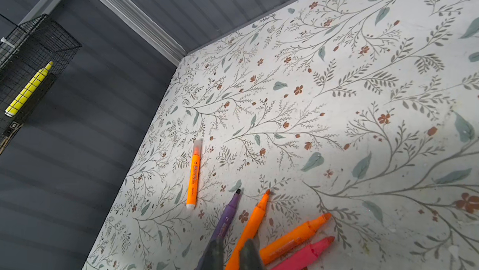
Moving a pointer rightward across the image, is the orange marker pen located at x=192, y=192 reached after the pink-red pen located at x=308, y=253?
No
Reading the objects left to right like words in a sentence, does the pink-red pen located at x=308, y=253 come before or after the purple pen located at x=230, y=211?
After
Does `assert z(the orange marker pen located at x=192, y=192) <= z(the pink-red pen located at x=308, y=253)` pass, with z the distance along the camera's optical axis?
No
For 'the gripper does not have the orange marker pen located at x=192, y=192 on its ___ side' to be accurate in the camera view, which word goes in the blank, left or right?
Right
